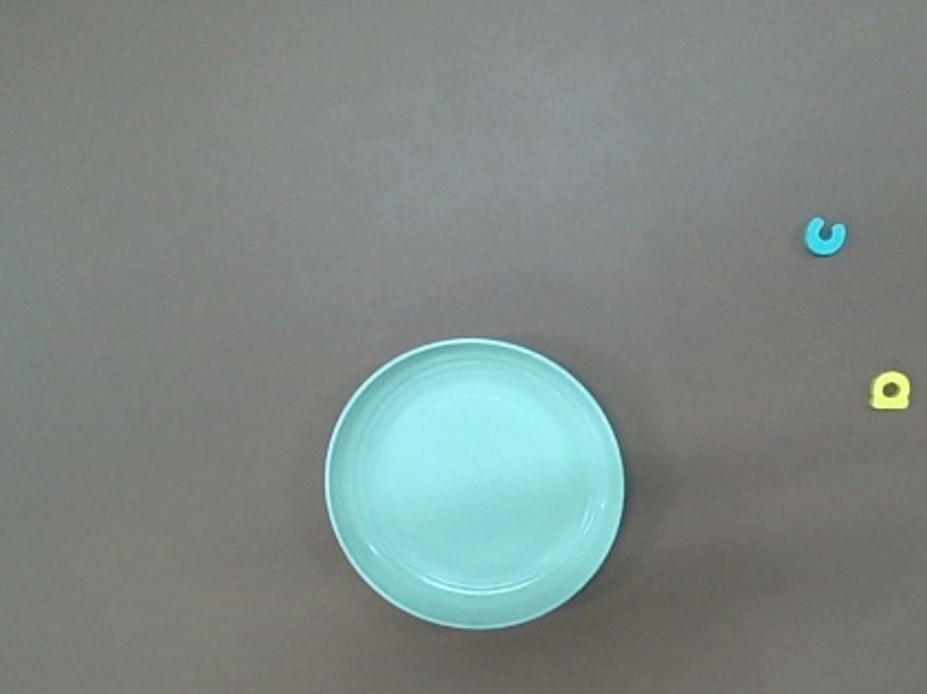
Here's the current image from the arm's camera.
Quick check: the mint-green plate wider than 40 centimeters? Reply YES or NO.
Answer: NO
Looking at this photo, what's the depth of the mint-green plate in cm? Digits only.
Answer: 58.1
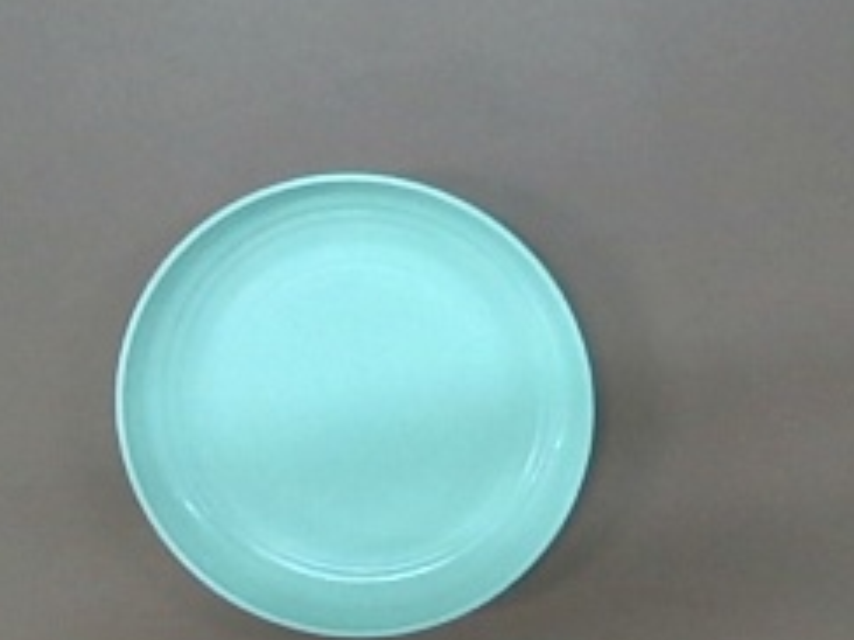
Looking at this photo, what's the depth of the mint-green plate in cm? Digits only.
Answer: 58.0
